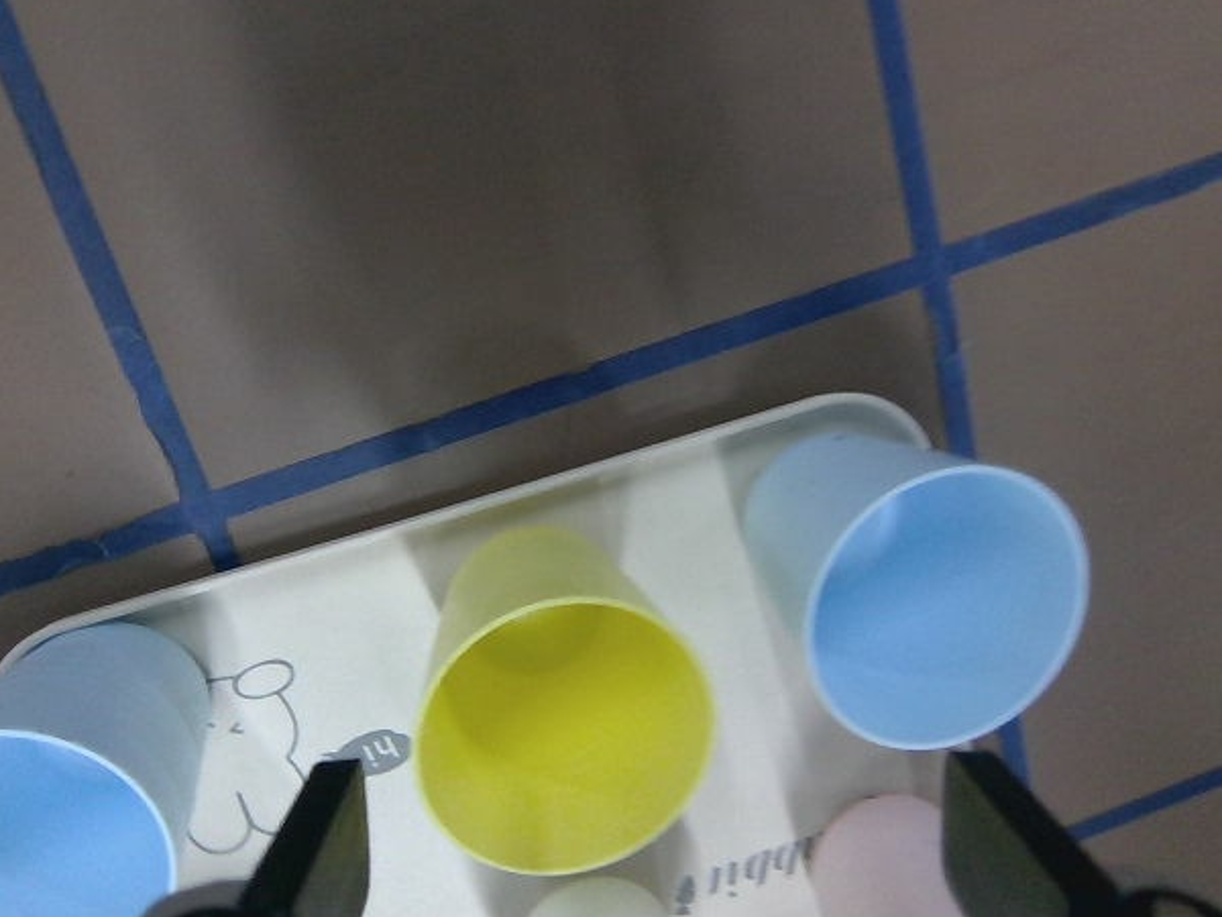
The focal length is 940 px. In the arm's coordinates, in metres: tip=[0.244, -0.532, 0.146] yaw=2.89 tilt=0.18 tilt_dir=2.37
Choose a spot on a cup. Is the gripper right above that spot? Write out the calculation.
Cup: at (567, 716)
Spot straight below the gripper: (551, 540)
Gap right in the image ≈ 0.001 m
Gap up in the image ≈ -0.049 m
Image right, in the arm's axes = (cos(yaw), sin(yaw)) = (cos(2.89), sin(2.89)) = (-0.969, 0.249)
Image up, in the arm's axes = (-sin(yaw), cos(yaw)) = (-0.249, -0.969)
Move = gap right × image right + gap up × image up = 0.001 × (-0.969, 0.249) + (-0.049) × (-0.249, -0.969) = (0.011, 0.048) m
New position = tip + move = (0.244, -0.532) + (0.011, 0.048) = (0.255, -0.484) m
Length of the move = √(0.011² + 0.048²) = 0.049 m
Lined up (within 0.02 m)? 0.049 ≥ 0.02, so no
